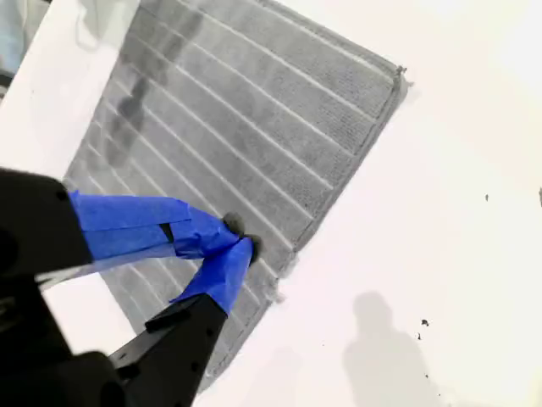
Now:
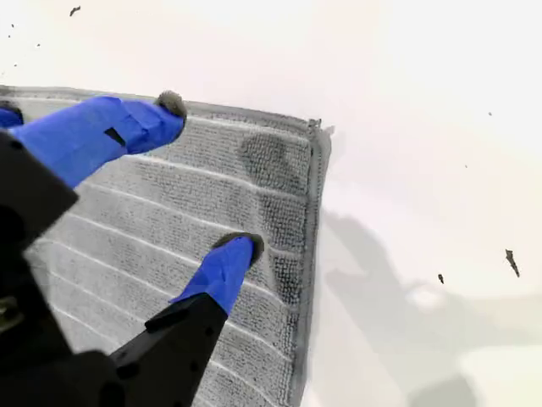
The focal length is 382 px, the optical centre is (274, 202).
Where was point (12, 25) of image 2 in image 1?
out of view
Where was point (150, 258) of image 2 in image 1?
[264, 149]
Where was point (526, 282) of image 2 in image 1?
out of view
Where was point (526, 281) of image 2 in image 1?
out of view
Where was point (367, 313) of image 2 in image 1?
[425, 234]
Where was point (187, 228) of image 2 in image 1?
[307, 135]
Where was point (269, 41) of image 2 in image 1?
[437, 19]
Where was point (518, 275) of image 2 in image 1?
out of view
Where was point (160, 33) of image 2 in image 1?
out of view
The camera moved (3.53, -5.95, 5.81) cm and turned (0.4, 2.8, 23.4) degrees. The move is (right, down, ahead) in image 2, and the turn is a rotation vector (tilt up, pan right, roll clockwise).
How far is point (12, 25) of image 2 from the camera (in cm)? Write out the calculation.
In image 1: out of view, so can't triangulate
Estimated depth ≈ 27.5 cm
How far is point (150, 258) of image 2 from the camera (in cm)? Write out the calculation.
In image 1: (264, 149)
Lens distortion: small
Corrected for the turn = (264, 149) rotated by (-0.4, -2.8, -23.4) degrees = (226, 164)
Parallax in y = 164 - 258 = -94 px
Pixels from centre = 164 - 202 = -38 px
Depth = (focal length · move down - pixels from centre · move ahead) / parallax = (382 · (-5.95) - (-38) · 5.81) / (-94) = (-2272.9 - (-220.78)) / (-94) = -2052.12 / (-94) = 21.8 cm
